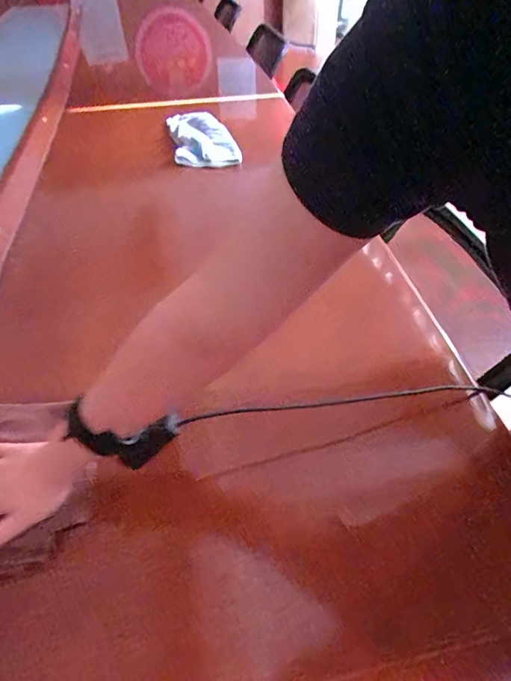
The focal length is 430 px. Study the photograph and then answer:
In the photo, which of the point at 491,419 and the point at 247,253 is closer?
the point at 491,419

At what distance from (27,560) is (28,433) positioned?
0.497ft

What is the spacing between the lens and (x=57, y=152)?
1124mm

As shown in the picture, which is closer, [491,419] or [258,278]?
[491,419]

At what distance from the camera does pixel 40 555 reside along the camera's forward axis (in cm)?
43.3

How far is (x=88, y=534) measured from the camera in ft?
1.50

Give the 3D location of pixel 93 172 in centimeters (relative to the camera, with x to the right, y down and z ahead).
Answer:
(-46.2, -47.9, 123.7)

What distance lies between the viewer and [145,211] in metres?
1.03

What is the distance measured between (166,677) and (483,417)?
46.0 centimetres

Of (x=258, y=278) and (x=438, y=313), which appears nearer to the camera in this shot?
(x=438, y=313)

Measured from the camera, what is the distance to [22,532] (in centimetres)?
43.7

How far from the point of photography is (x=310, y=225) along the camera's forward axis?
117.2cm

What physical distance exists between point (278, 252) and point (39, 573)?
35.52 inches

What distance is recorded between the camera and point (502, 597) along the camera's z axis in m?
0.46

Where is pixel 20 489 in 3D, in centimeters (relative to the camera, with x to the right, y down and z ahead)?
(-24.7, 15.7, 45.7)

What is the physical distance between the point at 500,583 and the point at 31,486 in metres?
0.51

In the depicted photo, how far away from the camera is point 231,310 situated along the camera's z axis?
3.677 feet

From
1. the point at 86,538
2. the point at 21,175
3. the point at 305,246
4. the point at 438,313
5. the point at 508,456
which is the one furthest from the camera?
the point at 305,246

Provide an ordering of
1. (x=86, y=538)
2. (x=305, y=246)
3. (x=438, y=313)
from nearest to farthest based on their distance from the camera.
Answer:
(x=86, y=538), (x=438, y=313), (x=305, y=246)

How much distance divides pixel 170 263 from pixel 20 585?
756 mm

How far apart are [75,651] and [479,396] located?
1.745 feet

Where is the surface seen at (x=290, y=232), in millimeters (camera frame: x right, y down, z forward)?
(92, -287, 1157)

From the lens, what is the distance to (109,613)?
1.374 feet
